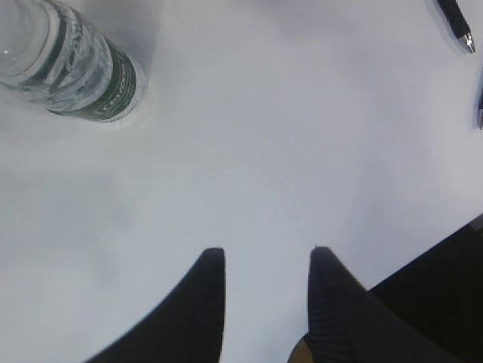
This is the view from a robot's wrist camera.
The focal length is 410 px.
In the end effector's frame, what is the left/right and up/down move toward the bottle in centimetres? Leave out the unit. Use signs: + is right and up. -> [-10.9, 4.9]
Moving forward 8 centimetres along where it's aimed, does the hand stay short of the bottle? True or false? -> true
